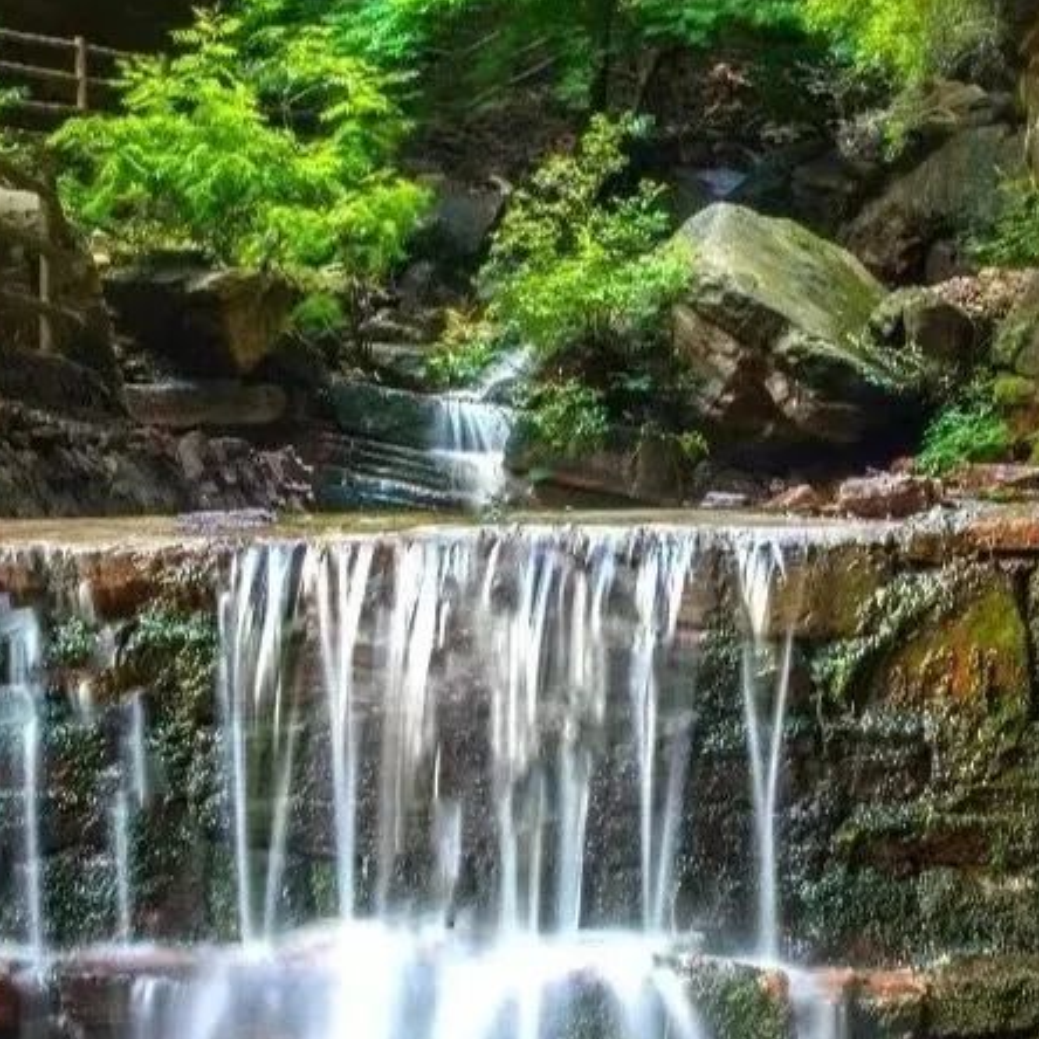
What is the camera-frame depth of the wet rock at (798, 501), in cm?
806.2
